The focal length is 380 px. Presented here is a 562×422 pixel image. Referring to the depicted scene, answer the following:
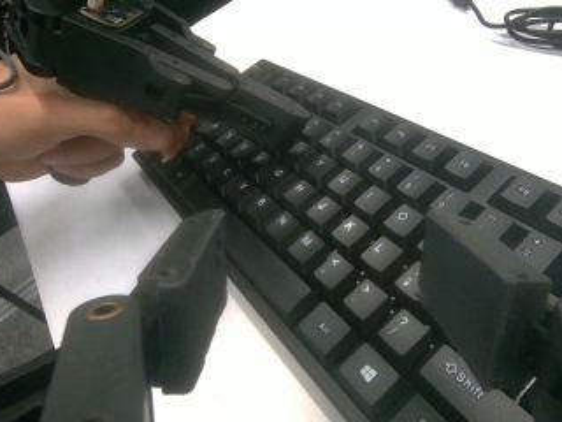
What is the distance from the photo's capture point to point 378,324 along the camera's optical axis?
0.146m

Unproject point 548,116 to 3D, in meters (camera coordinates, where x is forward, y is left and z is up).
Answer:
(0.207, -0.149, 0.052)

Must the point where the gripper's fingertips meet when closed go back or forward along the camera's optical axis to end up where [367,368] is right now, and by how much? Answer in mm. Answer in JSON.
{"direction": "forward", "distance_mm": 23}

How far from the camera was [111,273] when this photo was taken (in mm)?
233

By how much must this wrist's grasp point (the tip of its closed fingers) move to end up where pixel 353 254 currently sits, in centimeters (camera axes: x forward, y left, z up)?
(5.6, -2.1, -1.2)

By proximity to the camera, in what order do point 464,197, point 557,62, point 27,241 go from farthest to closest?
point 27,241 > point 557,62 > point 464,197

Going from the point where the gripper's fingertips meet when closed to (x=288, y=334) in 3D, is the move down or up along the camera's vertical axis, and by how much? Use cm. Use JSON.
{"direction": "down", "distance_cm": 4.5}

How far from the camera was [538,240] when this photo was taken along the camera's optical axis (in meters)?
0.143

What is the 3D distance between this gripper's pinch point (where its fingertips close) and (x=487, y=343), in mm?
53

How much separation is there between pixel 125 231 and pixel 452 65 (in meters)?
0.248

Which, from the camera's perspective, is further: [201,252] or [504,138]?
[504,138]

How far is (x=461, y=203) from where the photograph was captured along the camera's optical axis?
0.163 meters

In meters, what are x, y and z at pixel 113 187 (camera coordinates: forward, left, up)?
(0.288, 0.125, 0.018)

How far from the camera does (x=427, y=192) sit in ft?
0.566

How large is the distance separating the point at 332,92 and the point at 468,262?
18.7 centimetres

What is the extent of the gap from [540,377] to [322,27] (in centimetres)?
34.8

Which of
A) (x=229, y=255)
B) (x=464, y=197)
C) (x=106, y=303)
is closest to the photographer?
(x=106, y=303)

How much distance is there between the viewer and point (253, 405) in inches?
6.27

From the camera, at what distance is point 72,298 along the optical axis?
229 millimetres

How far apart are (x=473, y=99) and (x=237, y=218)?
0.534ft

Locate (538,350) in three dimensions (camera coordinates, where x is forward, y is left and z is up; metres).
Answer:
(0.066, -0.046, -0.025)

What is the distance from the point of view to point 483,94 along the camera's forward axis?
23.3 cm

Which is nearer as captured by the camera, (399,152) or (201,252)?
(201,252)

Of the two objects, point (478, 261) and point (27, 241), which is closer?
point (478, 261)

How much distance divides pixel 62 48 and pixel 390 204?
158 millimetres

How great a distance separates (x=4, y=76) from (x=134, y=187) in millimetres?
106

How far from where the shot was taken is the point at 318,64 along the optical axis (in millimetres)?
312
